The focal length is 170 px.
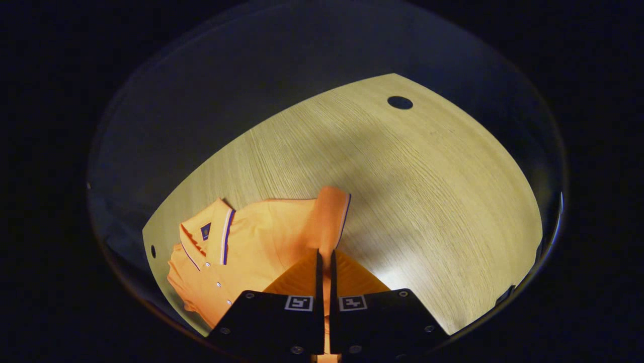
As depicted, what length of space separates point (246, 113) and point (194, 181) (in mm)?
214

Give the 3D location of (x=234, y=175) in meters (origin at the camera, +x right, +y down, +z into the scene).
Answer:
(-0.162, -0.022, 0.266)

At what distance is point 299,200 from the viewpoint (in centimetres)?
21.6

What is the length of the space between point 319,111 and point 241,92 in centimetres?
15.8

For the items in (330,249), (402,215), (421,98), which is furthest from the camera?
(421,98)

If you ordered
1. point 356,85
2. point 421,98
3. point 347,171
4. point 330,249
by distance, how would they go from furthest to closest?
point 356,85 → point 421,98 → point 347,171 → point 330,249

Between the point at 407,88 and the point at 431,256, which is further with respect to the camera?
the point at 407,88

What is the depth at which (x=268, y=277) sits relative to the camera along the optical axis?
0.180 meters

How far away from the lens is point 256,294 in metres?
0.061

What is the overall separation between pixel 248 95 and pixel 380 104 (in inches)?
9.90

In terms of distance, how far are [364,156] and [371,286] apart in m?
0.190

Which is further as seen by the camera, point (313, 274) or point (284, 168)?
point (284, 168)

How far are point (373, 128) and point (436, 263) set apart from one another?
0.806 ft

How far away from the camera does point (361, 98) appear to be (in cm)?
27.9

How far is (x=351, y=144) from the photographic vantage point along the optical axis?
238mm

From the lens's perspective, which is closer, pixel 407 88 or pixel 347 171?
pixel 347 171

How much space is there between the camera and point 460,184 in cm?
17.2

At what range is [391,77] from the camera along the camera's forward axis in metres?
0.298

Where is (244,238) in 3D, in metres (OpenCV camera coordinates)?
(-0.115, 0.088, 0.208)

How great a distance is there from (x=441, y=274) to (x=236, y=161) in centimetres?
39.6

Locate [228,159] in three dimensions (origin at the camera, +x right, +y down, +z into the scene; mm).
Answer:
(-194, -61, 288)

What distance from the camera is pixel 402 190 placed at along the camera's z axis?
0.629 ft

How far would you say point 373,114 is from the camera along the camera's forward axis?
255 mm
